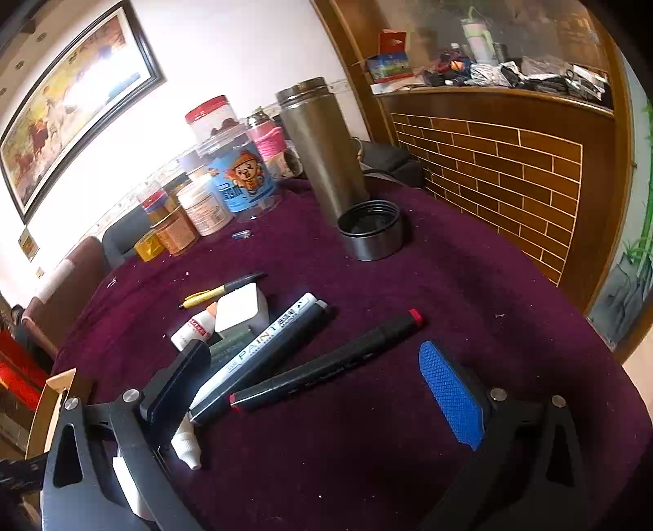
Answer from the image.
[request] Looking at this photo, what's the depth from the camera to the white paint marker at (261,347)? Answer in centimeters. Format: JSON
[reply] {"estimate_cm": 18.5}
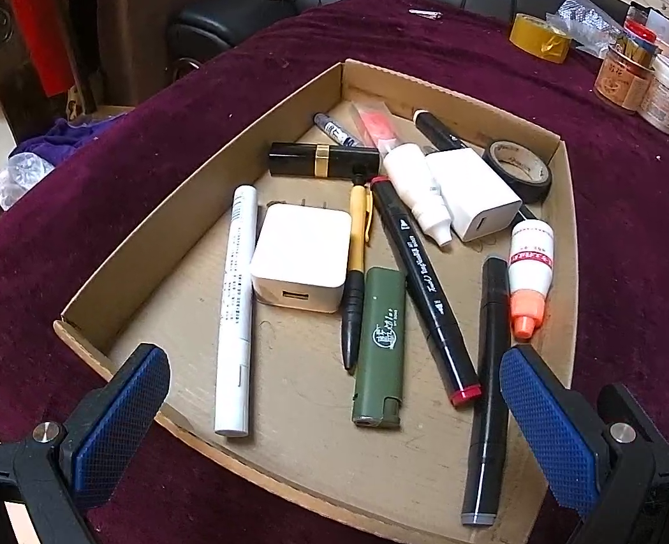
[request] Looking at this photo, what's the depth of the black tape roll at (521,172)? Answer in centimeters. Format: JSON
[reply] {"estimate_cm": 28.1}
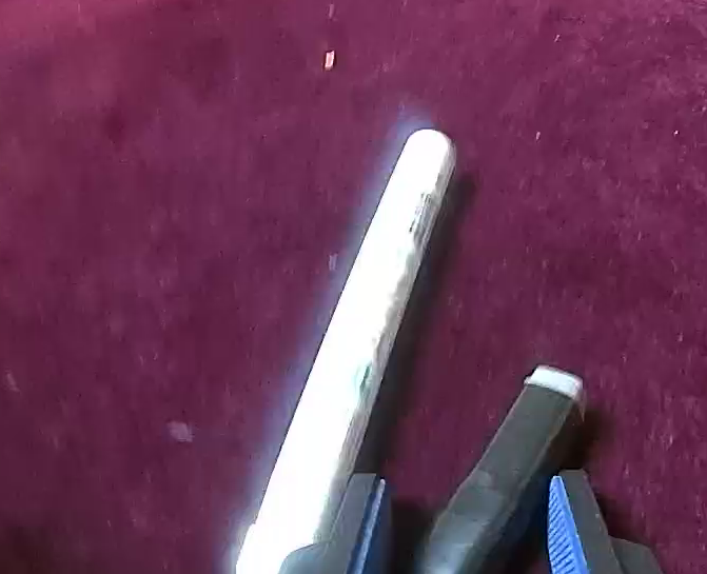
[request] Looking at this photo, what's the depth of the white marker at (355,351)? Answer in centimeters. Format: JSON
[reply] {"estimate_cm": 14.2}
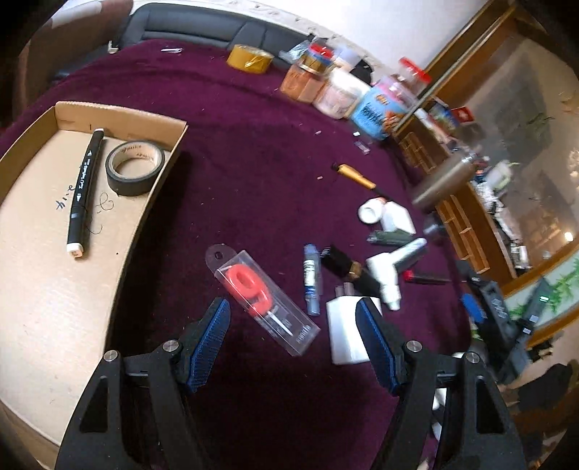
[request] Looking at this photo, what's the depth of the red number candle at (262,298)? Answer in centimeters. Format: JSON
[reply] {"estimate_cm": 16.8}
